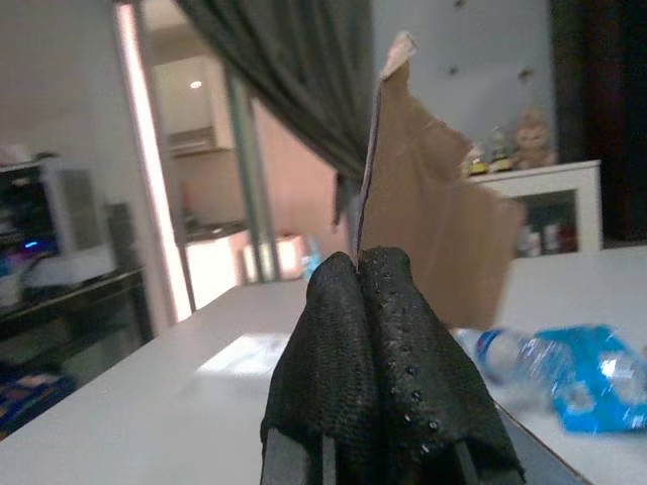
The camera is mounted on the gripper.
Compute the depth of pixel column 41, row 418 in camera coordinates. Use centimetres. Return JSON. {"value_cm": 45.3}
Quick one: pixel column 73, row 408 nearer the lens than pixel column 606, row 362? Return JSON. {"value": false}
From pixel column 419, row 198, how far is pixel column 41, row 418, in centimetres? Return JSON. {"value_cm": 49.9}
How distant is pixel column 73, row 408 from pixel column 563, row 406, in centimetres? Return JSON. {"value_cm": 50.2}
Estimate the depth separation of pixel column 536, row 403 relative to pixel column 419, row 198. Use centimetres. Return JSON. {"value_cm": 16.8}
